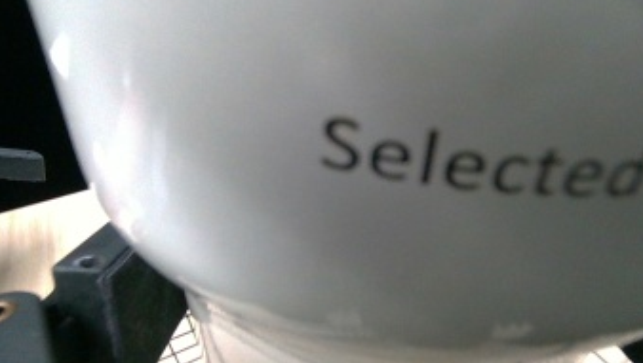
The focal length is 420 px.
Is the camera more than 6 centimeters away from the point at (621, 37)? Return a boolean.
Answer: false
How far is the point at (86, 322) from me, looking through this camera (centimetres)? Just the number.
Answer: 6.7
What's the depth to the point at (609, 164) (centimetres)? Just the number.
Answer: 4.3
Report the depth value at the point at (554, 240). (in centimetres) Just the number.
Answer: 4.9
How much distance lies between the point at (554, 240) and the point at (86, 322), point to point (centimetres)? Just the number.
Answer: 6.9
